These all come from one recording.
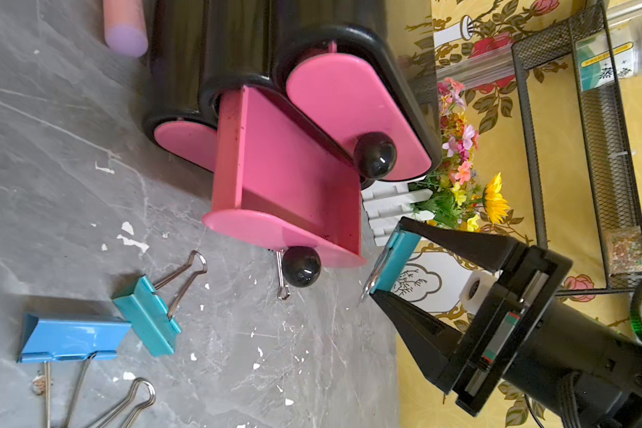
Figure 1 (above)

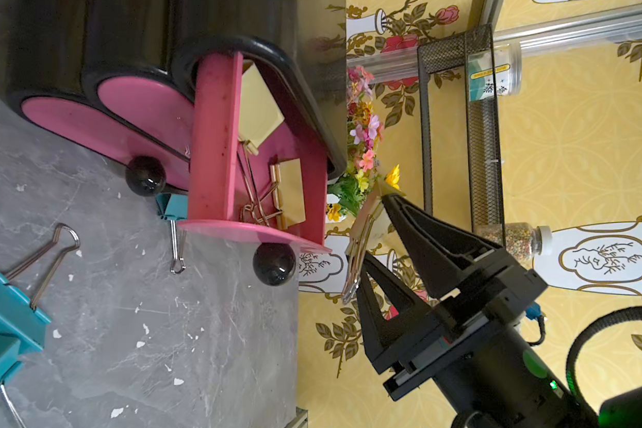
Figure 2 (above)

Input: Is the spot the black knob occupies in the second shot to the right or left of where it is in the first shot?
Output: left
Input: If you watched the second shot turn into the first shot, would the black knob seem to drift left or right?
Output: right
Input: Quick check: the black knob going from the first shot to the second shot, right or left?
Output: left
